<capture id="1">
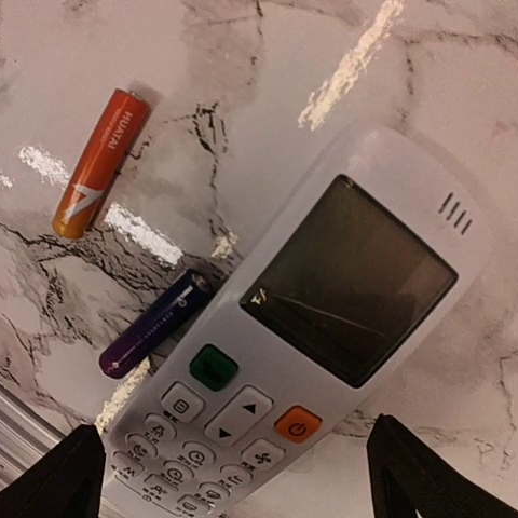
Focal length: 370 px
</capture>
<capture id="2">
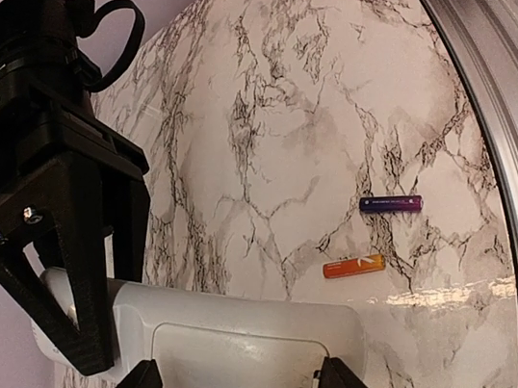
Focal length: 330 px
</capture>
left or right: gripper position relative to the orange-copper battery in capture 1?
Right.
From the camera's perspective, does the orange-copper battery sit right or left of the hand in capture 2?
Right.
